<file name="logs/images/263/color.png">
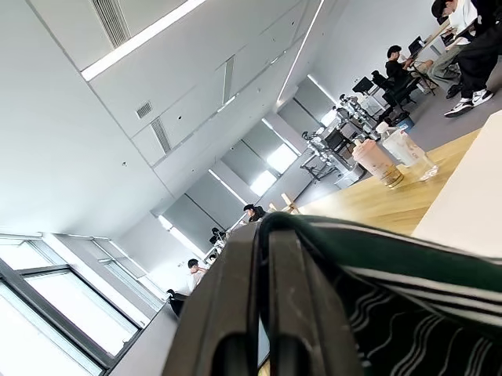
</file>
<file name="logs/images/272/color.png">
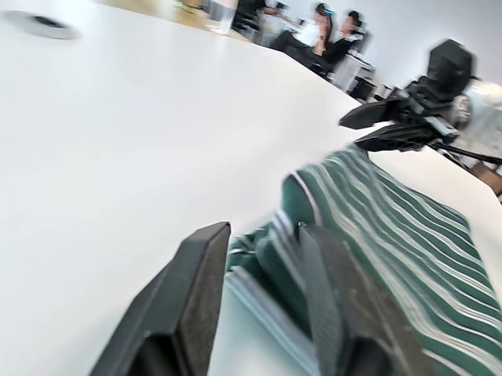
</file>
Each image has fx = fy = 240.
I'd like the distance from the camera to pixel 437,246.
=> roughly 0.237 m
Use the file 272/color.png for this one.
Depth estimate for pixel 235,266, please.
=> roughly 0.110 m
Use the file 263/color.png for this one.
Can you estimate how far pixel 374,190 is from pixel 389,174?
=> roughly 0.139 m
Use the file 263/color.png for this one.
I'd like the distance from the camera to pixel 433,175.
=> roughly 0.639 m
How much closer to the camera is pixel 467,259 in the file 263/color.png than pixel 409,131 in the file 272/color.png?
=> 0.193 m
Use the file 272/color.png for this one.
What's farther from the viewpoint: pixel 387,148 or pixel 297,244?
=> pixel 387,148
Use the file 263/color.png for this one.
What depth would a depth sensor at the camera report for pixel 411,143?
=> roughly 0.640 m
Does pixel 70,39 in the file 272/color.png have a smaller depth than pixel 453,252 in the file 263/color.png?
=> no
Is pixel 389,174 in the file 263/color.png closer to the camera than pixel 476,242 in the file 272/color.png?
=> no
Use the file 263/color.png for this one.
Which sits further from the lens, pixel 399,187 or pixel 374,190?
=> pixel 374,190
